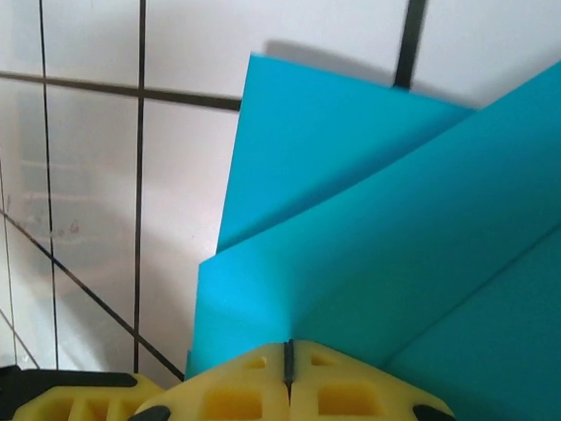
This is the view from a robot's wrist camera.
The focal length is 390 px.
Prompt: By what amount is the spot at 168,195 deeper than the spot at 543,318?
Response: 7.5cm.

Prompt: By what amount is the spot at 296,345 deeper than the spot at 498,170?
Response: 2.4cm.

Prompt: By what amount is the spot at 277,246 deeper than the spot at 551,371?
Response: 3.2cm.

